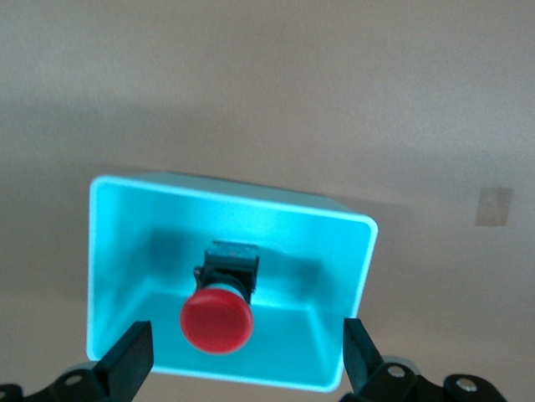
[INFO] the red button at [216, 317] depth estimate: 16 centimetres.
[INFO] the red button at [216, 317] left or right of hand: Left.
